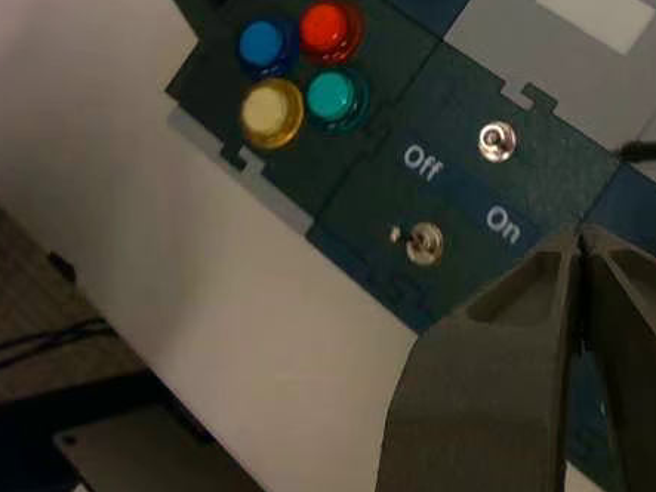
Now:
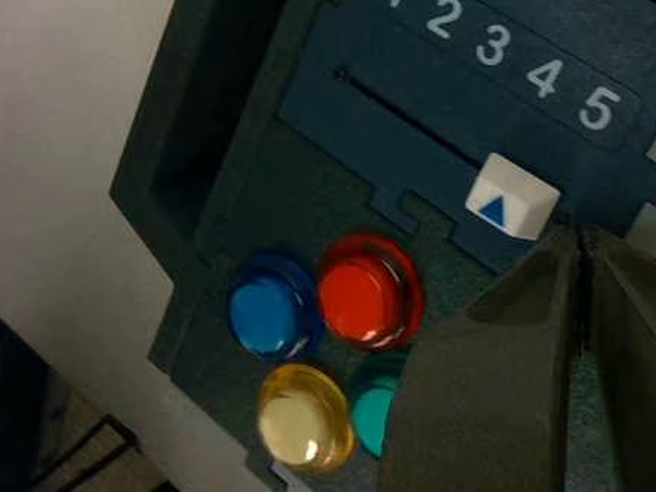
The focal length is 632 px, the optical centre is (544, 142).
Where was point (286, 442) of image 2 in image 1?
[259, 115]
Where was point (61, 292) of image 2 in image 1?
[39, 150]
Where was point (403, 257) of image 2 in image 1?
[354, 9]
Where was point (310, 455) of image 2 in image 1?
[273, 122]
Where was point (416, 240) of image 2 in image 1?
[364, 1]
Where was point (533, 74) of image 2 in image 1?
out of view
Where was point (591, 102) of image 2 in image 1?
out of view
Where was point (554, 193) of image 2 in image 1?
out of view
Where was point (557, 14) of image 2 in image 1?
out of view
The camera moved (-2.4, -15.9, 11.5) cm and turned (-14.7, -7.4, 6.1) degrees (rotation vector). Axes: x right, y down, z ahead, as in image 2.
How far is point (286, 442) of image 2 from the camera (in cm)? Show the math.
In image 1: (259, 115)
Lens distortion: small
With the camera's turn undone = (259, 115) rotated by (14.7, 7.4, -6.1) degrees = (334, -21)
Shift in y = -21 - 442 = -463 px
Pixels from centre = -21 - 142 = -163 px
Depth = (focal length · move down - pixels from centre · move ahead) / shift = (632 · (-15.9) - (-163) · 11.5) / (-463) = (-10048.8 - (-1874.5)) / (-463) = -8174.3 / (-463) = 17.7 cm
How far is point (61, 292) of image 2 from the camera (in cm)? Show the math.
In image 1: (39, 150)
Lens distortion: too large to triangulate
Estimated depth ≈ 34.6 cm
